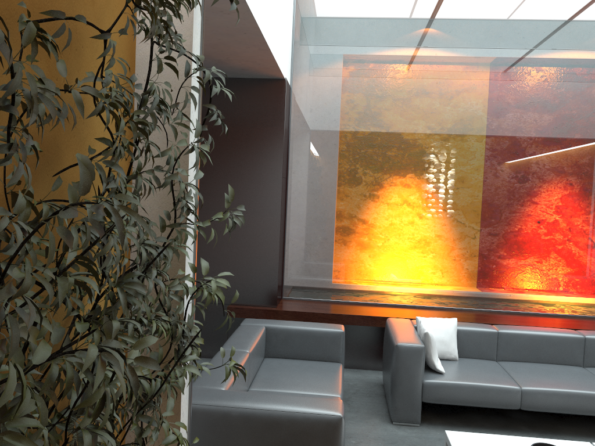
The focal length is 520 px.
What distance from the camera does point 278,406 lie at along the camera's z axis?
2.76 metres

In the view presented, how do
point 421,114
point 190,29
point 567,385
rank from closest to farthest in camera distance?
point 190,29 → point 567,385 → point 421,114

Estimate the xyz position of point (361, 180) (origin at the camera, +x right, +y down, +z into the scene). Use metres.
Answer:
(0.72, -0.47, 5.79)

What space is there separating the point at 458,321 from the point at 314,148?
2.42 meters

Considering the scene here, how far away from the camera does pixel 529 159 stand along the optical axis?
18.4 feet

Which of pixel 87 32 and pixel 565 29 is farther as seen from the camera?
pixel 565 29

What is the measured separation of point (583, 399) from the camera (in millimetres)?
3956

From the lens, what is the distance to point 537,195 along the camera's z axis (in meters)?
5.63

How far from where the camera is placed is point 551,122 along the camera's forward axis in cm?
558

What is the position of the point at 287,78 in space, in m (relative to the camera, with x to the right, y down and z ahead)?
(-0.11, -1.55, 5.53)

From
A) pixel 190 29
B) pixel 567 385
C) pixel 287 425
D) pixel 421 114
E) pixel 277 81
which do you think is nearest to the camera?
pixel 190 29

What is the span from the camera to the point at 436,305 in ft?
19.0

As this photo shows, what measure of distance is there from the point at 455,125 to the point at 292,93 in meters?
1.84

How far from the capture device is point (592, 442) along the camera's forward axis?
13.0ft

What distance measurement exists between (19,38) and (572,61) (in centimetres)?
566

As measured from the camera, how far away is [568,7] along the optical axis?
5.50 metres

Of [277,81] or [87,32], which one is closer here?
[87,32]

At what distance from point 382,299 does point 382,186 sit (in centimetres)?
127

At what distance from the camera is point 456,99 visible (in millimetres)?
5653

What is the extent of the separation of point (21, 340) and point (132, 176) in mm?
711

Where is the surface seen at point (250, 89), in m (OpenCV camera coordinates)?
(-0.49, -1.40, 5.38)

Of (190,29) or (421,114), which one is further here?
(421,114)

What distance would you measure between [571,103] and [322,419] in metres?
4.63
